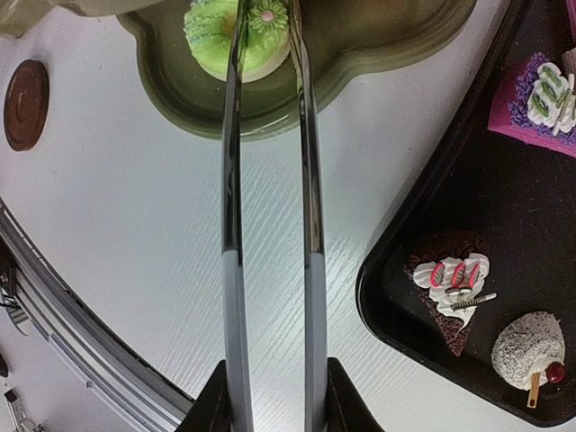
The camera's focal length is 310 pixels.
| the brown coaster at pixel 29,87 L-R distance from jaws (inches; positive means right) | -11.2 |
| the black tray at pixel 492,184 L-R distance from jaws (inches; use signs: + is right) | 5.1 |
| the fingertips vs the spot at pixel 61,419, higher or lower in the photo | higher |
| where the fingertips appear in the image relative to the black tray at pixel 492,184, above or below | below |
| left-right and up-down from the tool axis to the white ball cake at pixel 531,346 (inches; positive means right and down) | [6.2, 1.8] |
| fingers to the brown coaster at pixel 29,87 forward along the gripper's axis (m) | 0.232 |
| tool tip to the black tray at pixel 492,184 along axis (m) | 0.086 |
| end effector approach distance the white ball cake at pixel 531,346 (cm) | 2.5 |
